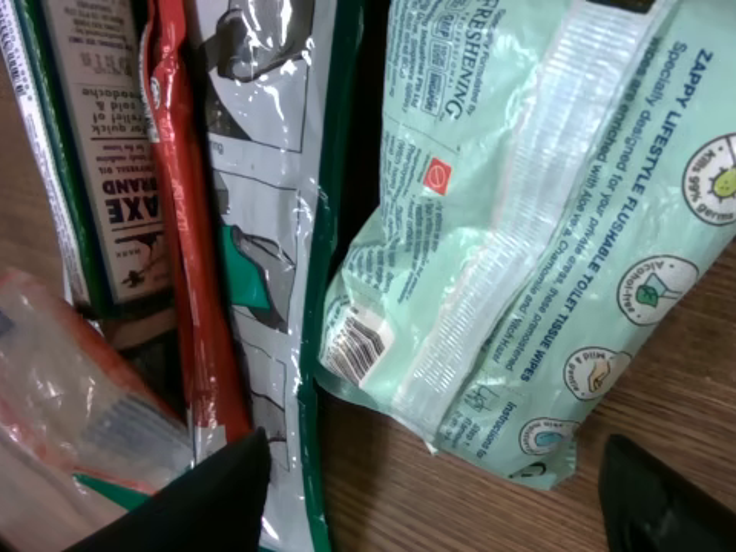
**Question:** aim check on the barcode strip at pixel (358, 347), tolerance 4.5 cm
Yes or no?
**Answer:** Yes

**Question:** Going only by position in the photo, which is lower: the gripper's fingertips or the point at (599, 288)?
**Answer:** The gripper's fingertips

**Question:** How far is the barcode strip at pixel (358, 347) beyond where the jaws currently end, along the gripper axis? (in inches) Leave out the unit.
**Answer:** 1.1

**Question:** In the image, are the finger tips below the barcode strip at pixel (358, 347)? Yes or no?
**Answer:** Yes

